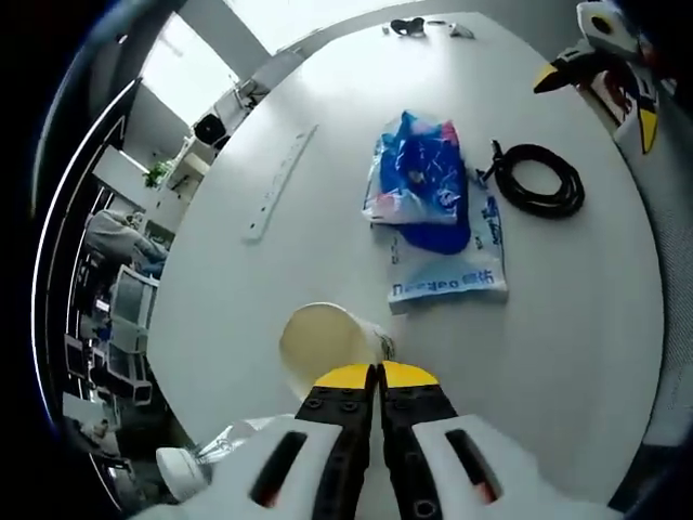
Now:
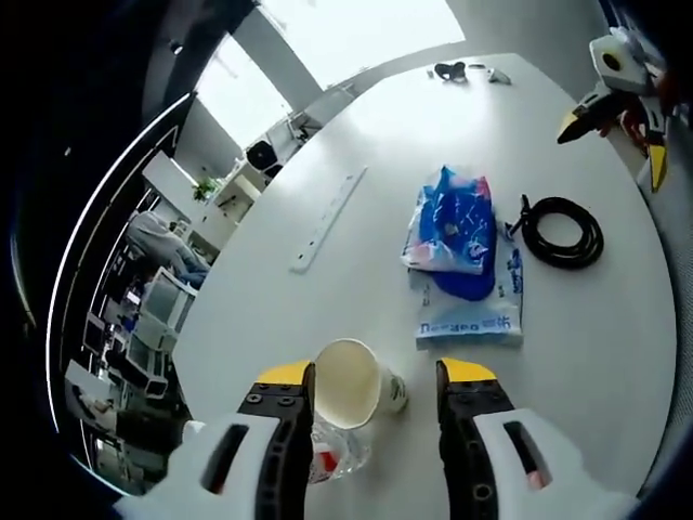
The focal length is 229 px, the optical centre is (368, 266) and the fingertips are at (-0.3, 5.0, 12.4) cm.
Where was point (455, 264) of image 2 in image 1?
[425, 215]
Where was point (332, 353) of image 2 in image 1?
[301, 320]
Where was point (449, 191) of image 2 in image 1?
[412, 137]
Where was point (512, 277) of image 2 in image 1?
[490, 227]
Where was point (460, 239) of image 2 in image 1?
[428, 187]
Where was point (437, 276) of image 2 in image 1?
[406, 229]
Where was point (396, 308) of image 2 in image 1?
[363, 268]
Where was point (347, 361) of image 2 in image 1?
[319, 325]
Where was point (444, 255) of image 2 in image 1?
[412, 205]
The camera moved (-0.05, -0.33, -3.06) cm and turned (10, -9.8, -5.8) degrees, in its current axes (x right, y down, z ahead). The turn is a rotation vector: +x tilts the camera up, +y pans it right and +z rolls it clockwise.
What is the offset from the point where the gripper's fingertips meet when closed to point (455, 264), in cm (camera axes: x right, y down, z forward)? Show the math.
Same point in image 1: (425, 215)
Lens distortion: too large to triangulate
Estimated depth ≈ 23.0 cm
Right of the camera ≈ 9.2 cm
Down from the camera ≈ -0.2 cm
From the fingertips = (right, down, depth) - fingertips = (9.2, -0.2, 23.0) - (-0.3, 5.0, 12.4) = (9.5, -5.2, 10.6) cm
Between the fingers? no
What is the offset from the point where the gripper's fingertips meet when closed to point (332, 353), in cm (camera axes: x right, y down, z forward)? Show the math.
Same point in image 1: (301, 320)
Lens distortion: too large to triangulate
Estimated depth ≈ 18.3 cm
Right of the camera ≈ -3.0 cm
Down from the camera ≈ 7.3 cm
From the fingertips = (right, down, depth) - fingertips = (-3.0, 7.3, 18.3) - (-0.3, 5.0, 12.4) = (-2.7, 2.3, 5.9) cm
Between the fingers? no
